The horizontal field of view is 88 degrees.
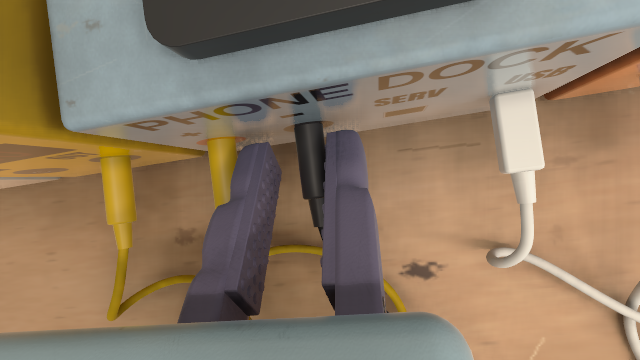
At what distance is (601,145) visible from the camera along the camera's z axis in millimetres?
136

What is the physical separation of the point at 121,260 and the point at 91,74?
8.0 cm

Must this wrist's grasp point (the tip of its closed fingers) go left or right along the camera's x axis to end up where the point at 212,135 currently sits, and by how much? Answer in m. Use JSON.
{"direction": "left", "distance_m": 0.039}

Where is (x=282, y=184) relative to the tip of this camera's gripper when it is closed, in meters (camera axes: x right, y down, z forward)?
(-0.021, 0.013, 0.041)

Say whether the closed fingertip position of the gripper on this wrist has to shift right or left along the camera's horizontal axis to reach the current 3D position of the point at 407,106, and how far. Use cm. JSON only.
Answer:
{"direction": "right", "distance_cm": 2.5}

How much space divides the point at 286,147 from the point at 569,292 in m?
0.14

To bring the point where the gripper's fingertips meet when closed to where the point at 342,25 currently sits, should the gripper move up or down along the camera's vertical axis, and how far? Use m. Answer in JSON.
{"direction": "up", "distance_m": 0.021}

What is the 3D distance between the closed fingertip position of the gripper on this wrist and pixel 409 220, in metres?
0.06

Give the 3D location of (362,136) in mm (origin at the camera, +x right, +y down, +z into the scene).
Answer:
(19, -20, 153)

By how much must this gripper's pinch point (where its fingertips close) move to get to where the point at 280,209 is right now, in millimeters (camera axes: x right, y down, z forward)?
(-22, 25, 42)

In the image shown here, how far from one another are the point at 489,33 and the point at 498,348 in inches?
5.35

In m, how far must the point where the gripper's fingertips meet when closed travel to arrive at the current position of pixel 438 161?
0.06

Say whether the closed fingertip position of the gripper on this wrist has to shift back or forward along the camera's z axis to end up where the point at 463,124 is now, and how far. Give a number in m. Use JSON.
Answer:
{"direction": "forward", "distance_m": 0.027}

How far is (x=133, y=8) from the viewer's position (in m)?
0.08

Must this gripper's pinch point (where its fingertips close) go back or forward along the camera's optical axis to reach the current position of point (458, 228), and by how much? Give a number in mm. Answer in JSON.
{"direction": "forward", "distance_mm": 28}

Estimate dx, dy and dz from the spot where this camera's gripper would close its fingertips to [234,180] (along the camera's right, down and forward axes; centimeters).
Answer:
(-3.0, 1.1, -1.2)

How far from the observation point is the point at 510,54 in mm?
69

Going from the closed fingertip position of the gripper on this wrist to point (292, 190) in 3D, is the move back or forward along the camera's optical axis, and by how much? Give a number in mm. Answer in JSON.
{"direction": "forward", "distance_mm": 41}

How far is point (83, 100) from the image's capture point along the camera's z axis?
80 millimetres

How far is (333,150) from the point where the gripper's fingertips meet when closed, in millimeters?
13
